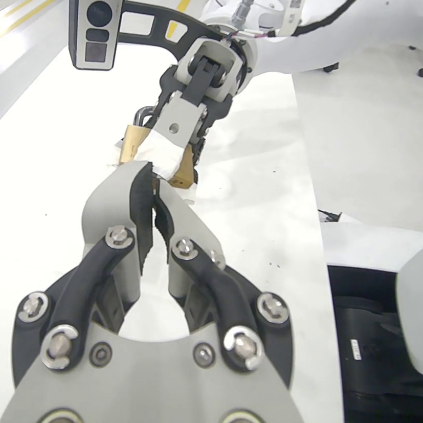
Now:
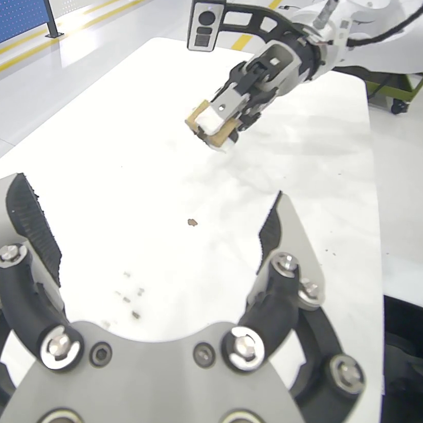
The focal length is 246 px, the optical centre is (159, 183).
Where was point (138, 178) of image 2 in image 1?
[66, 225]
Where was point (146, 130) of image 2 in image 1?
[69, 163]
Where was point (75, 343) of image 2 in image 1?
on the gripper
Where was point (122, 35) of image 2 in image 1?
[47, 34]
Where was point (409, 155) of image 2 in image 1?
[346, 110]
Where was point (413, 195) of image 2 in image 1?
[355, 148]
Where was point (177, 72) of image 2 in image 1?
[96, 83]
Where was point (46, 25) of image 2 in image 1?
out of view
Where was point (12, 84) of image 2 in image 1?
out of view
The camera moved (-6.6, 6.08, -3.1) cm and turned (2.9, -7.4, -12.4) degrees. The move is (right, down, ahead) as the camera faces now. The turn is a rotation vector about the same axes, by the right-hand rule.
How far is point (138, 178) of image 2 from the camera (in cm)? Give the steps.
Same point in image 1: (66, 225)
Lens distortion: small
Corrected for the turn = (66, 225) rotated by (-2.9, 7.4, 12.4) degrees = (92, 219)
Parallax in x = 92 − 138 = -46 px
Pixels from centre = 92 − 159 = -67 px
Depth = (focal length × move right − pixels from centre × move ahead) / parallax = (246 × (-6.6) − (-67) × (-3.1)) / (-46) = (-1623.6 − 207.7) / (-46) = -1831.3 / (-46) = 39.8 cm
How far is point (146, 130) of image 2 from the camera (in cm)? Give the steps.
Same point in image 1: (69, 163)
Lens distortion: small
Corrected for the turn = (69, 163) rotated by (-2.9, 7.4, 12.4) degrees = (108, 161)
Parallax in x = 108 − 146 = -38 px
Pixels from centre = 108 − 159 = -51 px
Depth = (focal length × move right − pixels from centre × move ahead) / parallax = (246 × (-6.6) − (-51) × (-3.1)) / (-38) = (-1623.6 − 158.1) / (-38) = -1781.7 / (-38) = 46.9 cm
